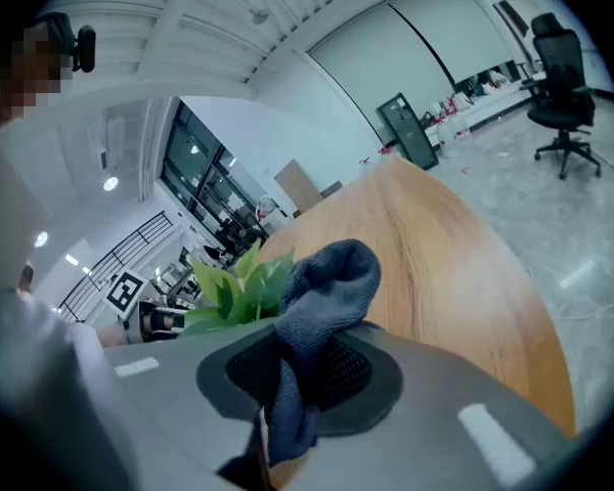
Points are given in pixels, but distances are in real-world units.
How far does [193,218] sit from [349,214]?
22.906 feet

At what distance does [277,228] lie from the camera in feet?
10.82

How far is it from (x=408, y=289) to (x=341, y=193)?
2.192ft

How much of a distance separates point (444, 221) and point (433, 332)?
189 millimetres

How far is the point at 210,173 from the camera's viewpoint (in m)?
3.97

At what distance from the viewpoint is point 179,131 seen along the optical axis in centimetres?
334.0

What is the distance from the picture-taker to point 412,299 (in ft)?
0.57

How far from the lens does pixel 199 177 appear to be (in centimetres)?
413.4

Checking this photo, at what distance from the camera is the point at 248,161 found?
10.198 feet

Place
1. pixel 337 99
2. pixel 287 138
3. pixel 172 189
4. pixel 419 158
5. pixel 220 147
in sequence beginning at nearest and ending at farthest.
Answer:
pixel 419 158
pixel 337 99
pixel 287 138
pixel 220 147
pixel 172 189

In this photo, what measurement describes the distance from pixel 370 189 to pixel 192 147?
5.60 meters

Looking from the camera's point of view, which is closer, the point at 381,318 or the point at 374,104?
the point at 381,318

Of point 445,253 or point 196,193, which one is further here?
point 196,193

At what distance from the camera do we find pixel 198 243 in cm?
591.5

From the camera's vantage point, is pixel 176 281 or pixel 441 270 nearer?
pixel 441 270

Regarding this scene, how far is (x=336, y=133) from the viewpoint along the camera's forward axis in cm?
232.0

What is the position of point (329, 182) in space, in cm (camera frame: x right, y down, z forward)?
(43.4, -124.2, 290.4)

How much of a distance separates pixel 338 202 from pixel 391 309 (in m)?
0.59

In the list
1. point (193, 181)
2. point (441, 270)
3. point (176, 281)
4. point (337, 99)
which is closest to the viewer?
point (441, 270)

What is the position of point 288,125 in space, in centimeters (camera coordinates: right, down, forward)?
(-35.2, -224.3, 243.9)

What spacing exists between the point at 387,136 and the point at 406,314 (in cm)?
306.9

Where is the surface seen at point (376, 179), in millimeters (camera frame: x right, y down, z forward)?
(286, -273, 580)

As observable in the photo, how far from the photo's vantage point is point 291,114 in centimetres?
229.1
